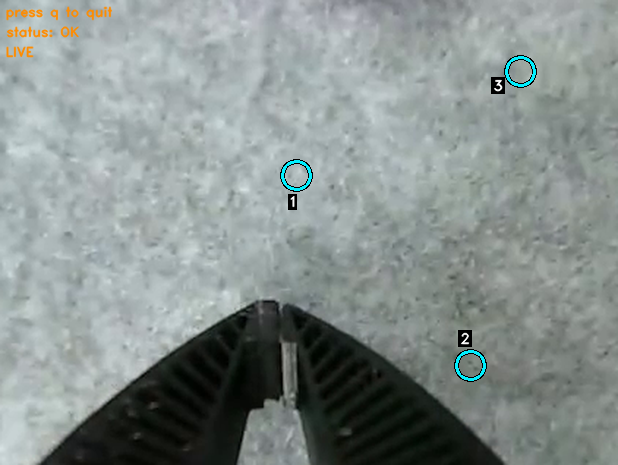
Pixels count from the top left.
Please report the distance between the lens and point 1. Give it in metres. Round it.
0.12 m
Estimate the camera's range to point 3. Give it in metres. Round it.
0.11 m
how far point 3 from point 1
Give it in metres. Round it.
0.04 m
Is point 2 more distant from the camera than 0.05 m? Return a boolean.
true
